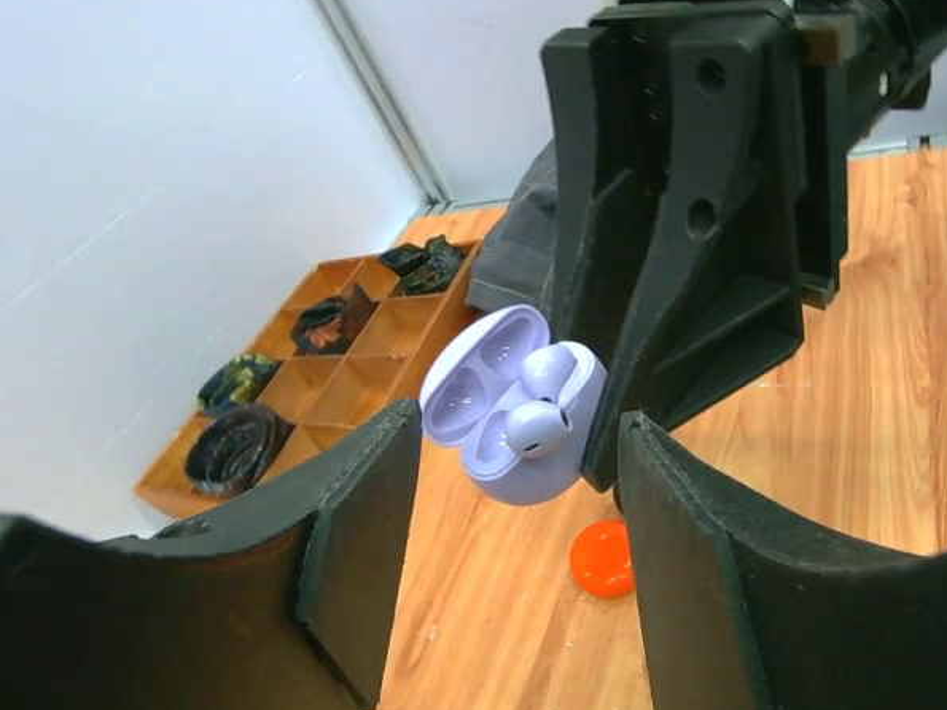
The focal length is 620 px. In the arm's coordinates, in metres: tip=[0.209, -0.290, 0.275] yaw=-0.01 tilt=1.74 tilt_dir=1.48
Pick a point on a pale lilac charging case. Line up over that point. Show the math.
Pale lilac charging case: pixel (468, 392)
Going straight down, the gripper lands at: (539, 454)
Gap right in the image ≈ -0.017 m
Gap up in the image ≈ 0.022 m
Image right, in the arm's axes = (cos(yaw), sin(yaw)) = (cos(-0.01), sin(-0.01)) = (1.000, -0.010)
Image up, in the arm's axes = (-sin(yaw), cos(yaw)) = (0.010, 1.000)
Move = gap right × image right + gap up × image up = -0.017 × (1.000, -0.010) + 0.022 × (0.010, 1.000) = (-0.017, 0.022) m
Target = tip + move = (0.209, -0.290) + (-0.017, 0.022) = (0.192, -0.268) m
Distance to move = √((-0.017)² + 0.022²) = 0.028 m
Lined up before moving (within 0.02 m)? 0.028 ≥ 0.02, so no
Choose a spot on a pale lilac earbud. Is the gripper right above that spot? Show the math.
Pale lilac earbud: pixel (535, 424)
Going straight down, the gripper lands at: (539, 454)
Gap right in the image ≈ 0.001 m
Gap up in the image ≈ 0.007 m
Image right, in the arm's axes = (cos(yaw), sin(yaw)) = (cos(-0.01), sin(-0.01)) = (1.000, -0.010)
Image up, in the arm's axes = (-sin(yaw), cos(yaw)) = (0.010, 1.000)
Move = gap right × image right + gap up × image up = 0.001 × (1.000, -0.010) + 0.007 × (0.010, 1.000) = (0.001, 0.007) m
Target = tip + move = (0.209, -0.290) + (0.001, 0.007) = (0.210, -0.283) m
Distance to move = √(0.001² + 0.007²) = 0.007 m
Lined up (within 0.02 m)? 0.007 < 0.02, so yes
